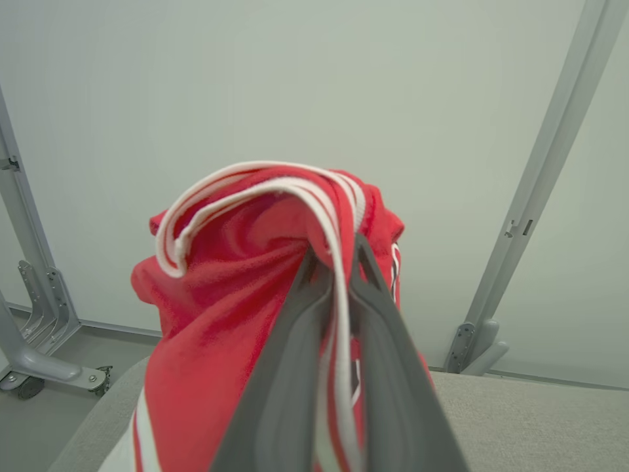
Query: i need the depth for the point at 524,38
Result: 450 mm
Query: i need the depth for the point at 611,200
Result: 553 mm
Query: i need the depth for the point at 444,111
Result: 511 mm
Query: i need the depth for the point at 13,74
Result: 559 mm
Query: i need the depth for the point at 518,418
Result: 408 mm
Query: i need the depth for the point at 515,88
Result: 483 mm
